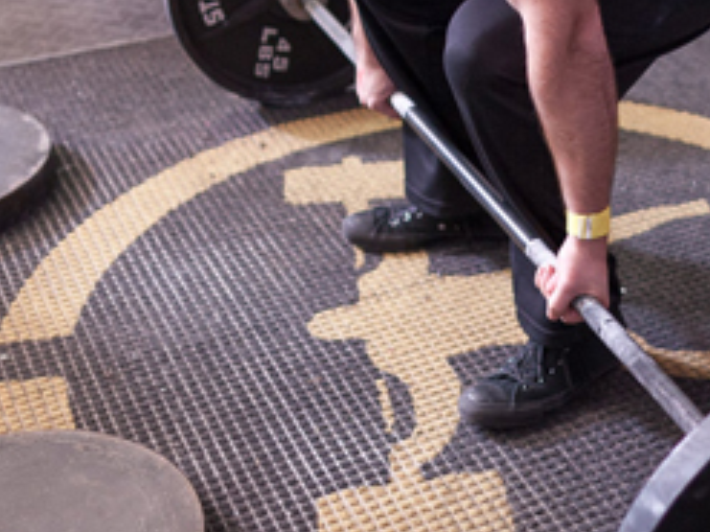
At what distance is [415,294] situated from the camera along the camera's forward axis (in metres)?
2.30

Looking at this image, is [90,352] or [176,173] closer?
[90,352]

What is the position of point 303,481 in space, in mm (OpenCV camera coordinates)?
(-76, 335, 1886)

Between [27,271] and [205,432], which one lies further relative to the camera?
[27,271]

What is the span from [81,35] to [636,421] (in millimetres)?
2195

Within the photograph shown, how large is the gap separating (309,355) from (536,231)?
509mm

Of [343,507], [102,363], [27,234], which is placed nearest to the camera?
[343,507]

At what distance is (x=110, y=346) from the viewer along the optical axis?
225cm

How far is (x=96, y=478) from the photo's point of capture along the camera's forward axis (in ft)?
6.01

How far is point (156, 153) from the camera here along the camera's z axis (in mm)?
2868

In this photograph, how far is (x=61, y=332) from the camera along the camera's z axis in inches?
90.4

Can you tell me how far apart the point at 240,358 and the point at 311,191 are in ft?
1.96

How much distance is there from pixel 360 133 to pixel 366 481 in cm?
120

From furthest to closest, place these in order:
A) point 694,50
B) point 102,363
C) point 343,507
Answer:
point 694,50, point 102,363, point 343,507

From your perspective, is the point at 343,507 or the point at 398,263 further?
the point at 398,263

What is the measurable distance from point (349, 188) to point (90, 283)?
1.90 ft

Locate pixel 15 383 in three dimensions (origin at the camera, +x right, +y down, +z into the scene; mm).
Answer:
(-567, 203, 2169)

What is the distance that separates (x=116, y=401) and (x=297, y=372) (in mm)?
302

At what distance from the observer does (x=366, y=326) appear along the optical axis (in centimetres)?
223

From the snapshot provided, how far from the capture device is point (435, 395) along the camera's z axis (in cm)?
203

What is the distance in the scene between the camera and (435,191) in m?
2.38

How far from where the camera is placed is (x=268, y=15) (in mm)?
2866

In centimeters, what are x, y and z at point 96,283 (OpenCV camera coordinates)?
(-49, 3, 242)
